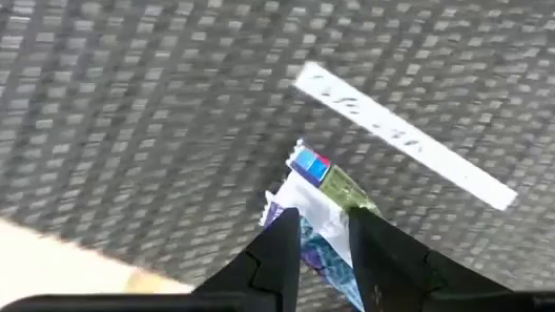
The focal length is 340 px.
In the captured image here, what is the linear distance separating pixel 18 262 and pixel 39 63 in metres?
0.07

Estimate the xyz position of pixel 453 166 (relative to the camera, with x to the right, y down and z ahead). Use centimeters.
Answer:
(7.0, 0.4, 13.1)

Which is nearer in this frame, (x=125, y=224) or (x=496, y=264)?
(x=125, y=224)

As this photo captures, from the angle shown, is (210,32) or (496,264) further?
(496,264)

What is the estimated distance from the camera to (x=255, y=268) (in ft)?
0.22

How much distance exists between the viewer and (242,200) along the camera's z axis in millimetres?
127

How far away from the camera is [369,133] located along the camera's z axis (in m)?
0.12

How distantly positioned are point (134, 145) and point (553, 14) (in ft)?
0.50

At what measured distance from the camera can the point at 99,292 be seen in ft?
0.44

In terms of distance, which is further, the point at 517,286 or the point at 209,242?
the point at 517,286

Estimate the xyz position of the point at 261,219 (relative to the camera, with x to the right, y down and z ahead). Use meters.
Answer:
(-0.006, 0.024, 0.131)

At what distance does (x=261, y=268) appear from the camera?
0.07 metres

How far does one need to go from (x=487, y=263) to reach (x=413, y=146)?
75mm

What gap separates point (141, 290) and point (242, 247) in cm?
4.4

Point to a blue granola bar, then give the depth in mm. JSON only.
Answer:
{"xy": [313, 241], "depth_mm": 116}

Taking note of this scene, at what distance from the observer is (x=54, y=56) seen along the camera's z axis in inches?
4.07

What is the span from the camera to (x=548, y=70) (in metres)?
0.12

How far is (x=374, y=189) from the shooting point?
0.13 m
